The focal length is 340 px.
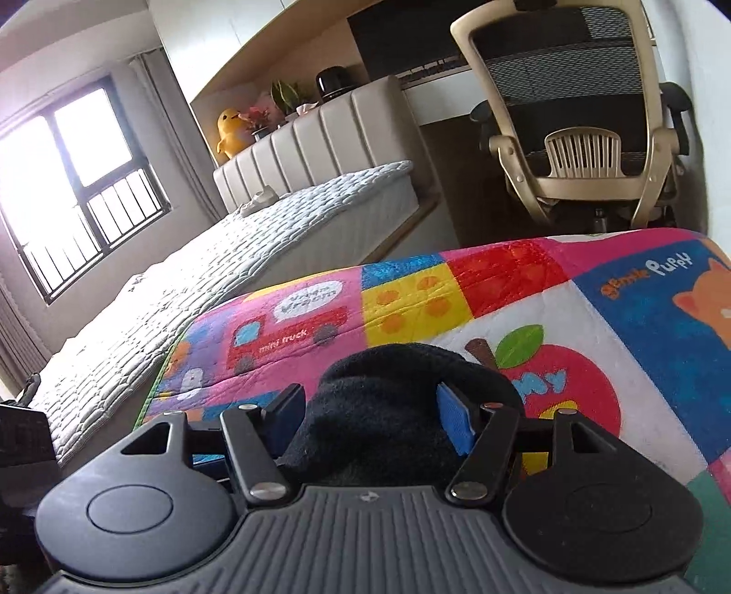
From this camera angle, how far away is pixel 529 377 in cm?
20.5

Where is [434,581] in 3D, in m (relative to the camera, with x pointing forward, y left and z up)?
(0.036, -0.009, -0.037)

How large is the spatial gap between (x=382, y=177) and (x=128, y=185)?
2292mm

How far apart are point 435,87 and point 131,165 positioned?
239.8 cm

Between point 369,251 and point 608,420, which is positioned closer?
point 608,420

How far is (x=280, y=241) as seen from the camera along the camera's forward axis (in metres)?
0.819

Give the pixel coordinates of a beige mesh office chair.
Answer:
(580,114)

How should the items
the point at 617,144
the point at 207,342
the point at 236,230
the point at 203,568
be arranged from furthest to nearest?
the point at 236,230 → the point at 617,144 → the point at 207,342 → the point at 203,568

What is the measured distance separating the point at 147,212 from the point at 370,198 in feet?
7.348

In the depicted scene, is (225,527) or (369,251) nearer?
(225,527)

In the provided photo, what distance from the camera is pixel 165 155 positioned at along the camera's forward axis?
222.6cm

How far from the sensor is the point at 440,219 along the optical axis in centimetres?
124.8

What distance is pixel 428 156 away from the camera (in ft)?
3.837

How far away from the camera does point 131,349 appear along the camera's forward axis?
0.635 meters

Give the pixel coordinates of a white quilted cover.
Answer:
(228,238)

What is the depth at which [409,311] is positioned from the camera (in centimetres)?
30.3

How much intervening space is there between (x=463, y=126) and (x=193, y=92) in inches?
64.43

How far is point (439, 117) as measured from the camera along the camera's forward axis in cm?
104.4

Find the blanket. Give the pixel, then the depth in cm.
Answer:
(502, 283), 28.1 cm

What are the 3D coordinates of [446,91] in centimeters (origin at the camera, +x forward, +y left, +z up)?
(96.2, -25.6, 73.7)
